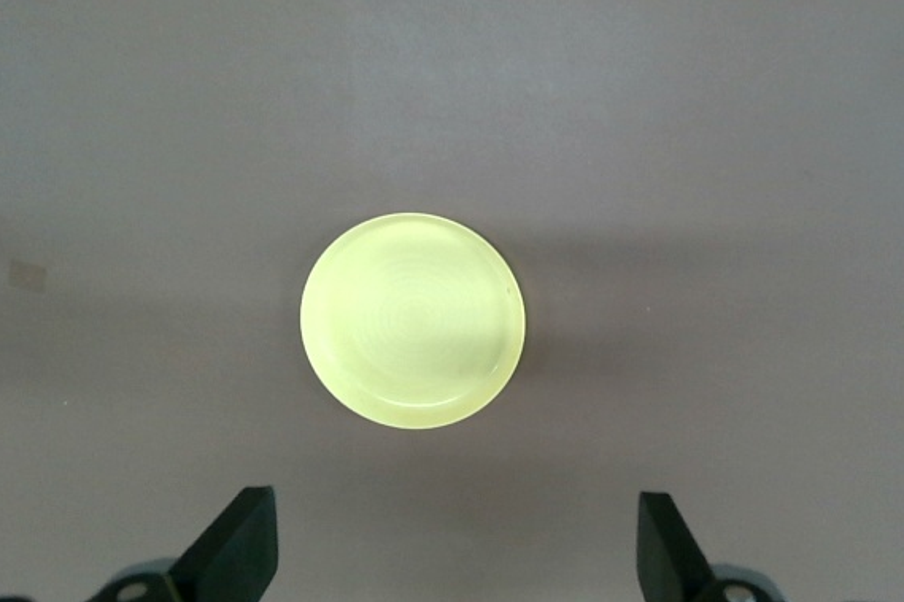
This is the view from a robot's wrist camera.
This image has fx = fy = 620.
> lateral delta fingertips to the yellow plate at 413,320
0.061 m left
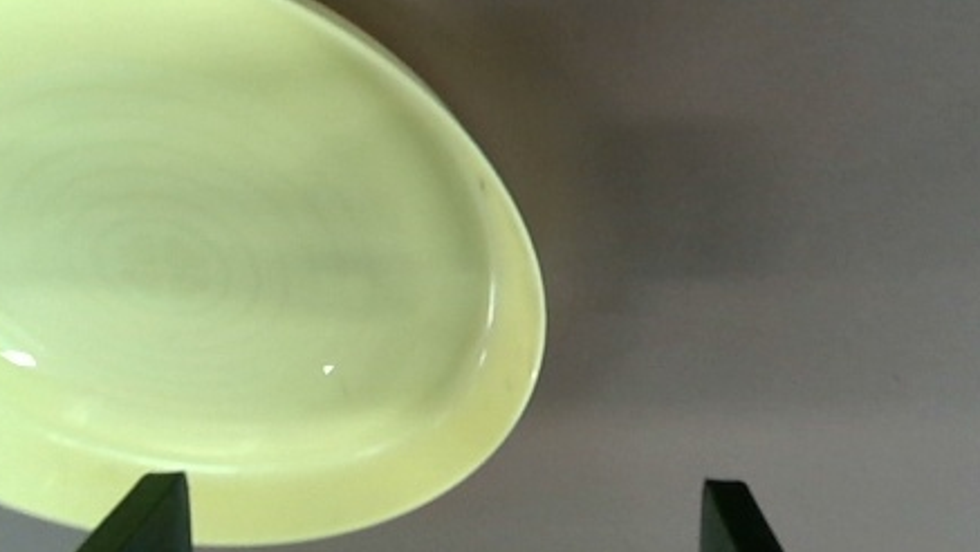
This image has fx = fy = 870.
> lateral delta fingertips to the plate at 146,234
0.074 m left
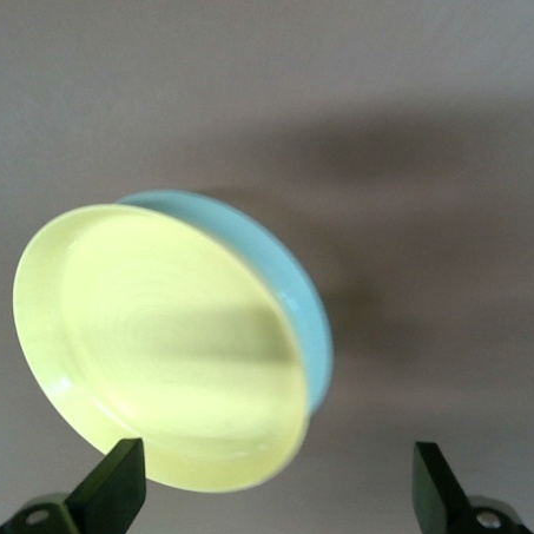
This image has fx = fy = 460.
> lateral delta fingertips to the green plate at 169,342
0.071 m left
